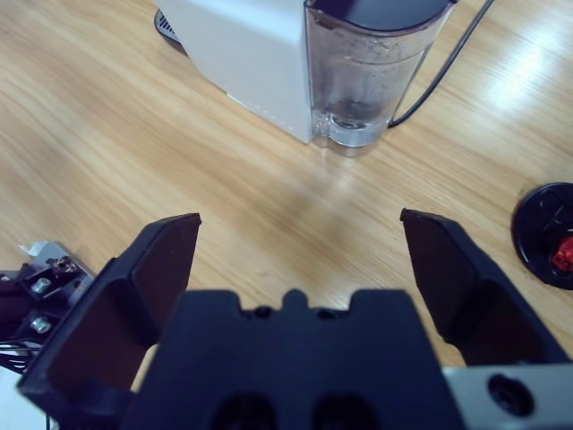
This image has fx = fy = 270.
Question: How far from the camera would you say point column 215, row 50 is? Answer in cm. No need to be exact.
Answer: about 25 centimetres

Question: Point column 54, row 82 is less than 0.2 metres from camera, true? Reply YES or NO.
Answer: NO

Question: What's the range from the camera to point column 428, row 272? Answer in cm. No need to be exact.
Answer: about 10 centimetres

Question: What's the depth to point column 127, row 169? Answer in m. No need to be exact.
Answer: about 0.33 metres

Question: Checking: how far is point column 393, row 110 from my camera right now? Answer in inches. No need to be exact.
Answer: about 9 inches

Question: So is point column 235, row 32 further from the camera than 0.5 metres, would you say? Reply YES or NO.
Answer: NO

